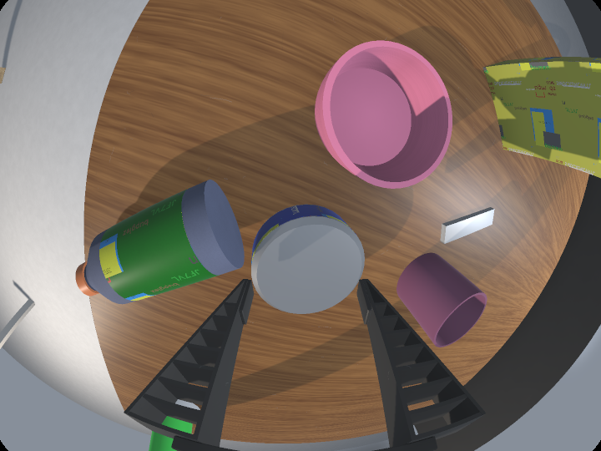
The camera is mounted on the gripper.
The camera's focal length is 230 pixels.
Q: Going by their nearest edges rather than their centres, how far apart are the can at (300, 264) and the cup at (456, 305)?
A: 0.07m.
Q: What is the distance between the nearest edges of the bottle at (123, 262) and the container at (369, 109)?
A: 0.07m.
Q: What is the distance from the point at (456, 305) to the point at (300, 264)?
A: 0.13m.
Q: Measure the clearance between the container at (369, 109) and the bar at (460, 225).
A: 0.09m.
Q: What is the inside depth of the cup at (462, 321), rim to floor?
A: 0.07m.
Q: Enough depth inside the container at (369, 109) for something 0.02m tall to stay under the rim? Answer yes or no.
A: Yes.
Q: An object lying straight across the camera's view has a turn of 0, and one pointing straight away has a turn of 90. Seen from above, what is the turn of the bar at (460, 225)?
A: 11 degrees.
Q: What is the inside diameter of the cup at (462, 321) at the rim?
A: 0.06m.
